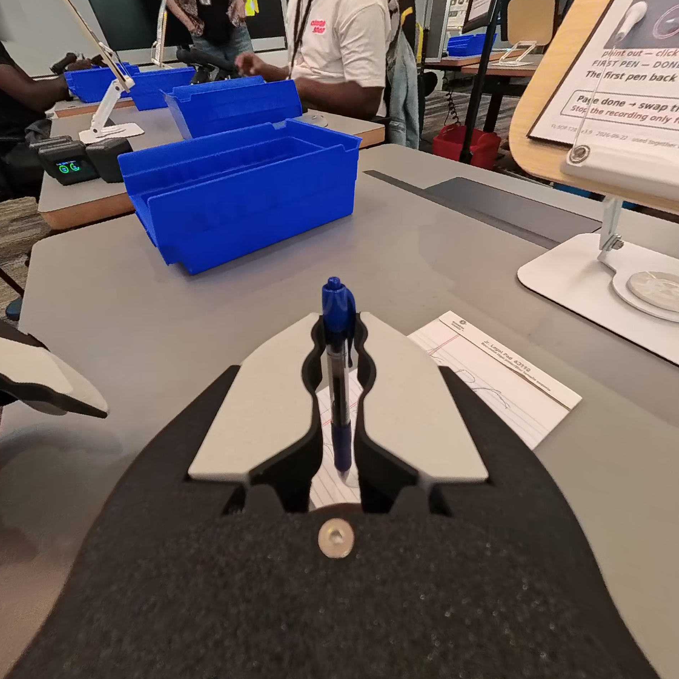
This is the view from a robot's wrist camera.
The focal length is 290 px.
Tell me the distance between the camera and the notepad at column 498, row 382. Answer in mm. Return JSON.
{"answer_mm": 235}
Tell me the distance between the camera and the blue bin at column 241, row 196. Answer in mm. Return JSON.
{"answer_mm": 340}
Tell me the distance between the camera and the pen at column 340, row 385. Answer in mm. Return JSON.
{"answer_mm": 139}
